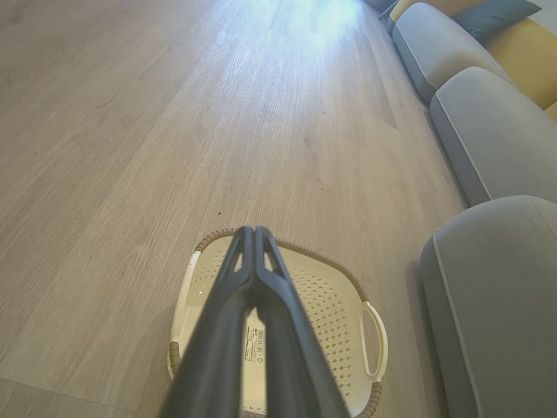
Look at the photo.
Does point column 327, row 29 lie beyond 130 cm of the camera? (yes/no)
yes

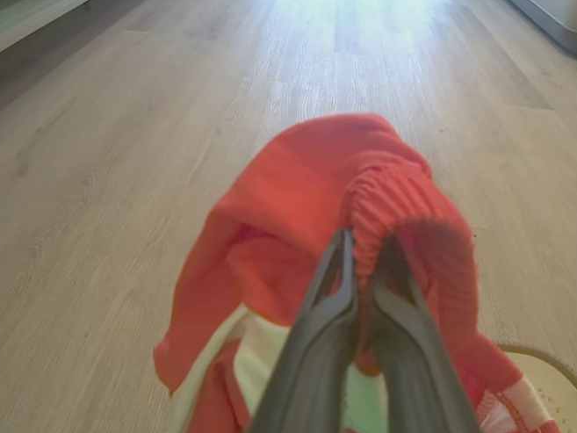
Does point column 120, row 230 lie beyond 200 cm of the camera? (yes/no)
no

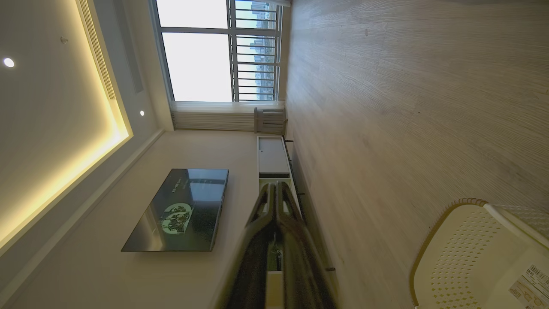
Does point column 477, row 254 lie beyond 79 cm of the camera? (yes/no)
no

